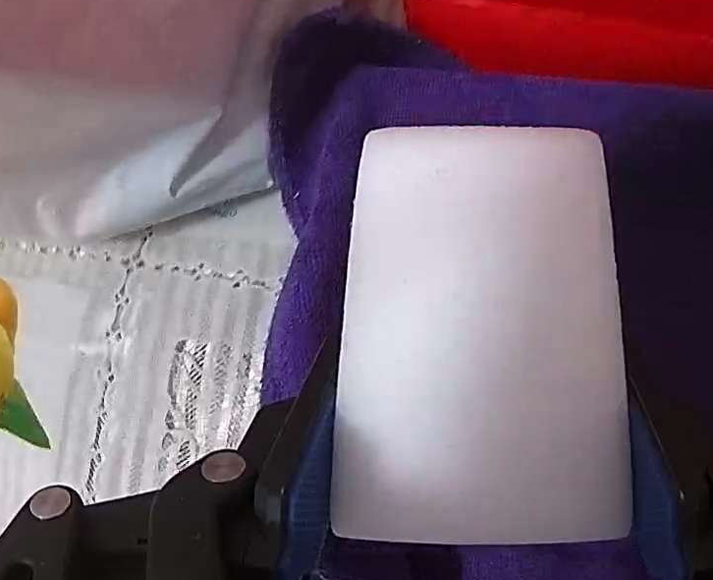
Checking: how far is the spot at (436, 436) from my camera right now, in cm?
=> Somewhere near 9.2 cm.
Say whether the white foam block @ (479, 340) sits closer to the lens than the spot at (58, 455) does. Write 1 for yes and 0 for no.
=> 1
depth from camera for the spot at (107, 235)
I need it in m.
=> 0.192 m or so.
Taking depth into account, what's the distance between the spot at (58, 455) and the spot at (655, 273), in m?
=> The distance is about 0.209 m.
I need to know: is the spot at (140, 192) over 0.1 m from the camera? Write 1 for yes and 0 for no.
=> 1
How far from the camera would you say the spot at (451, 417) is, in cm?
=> I'd say 9.3 cm.
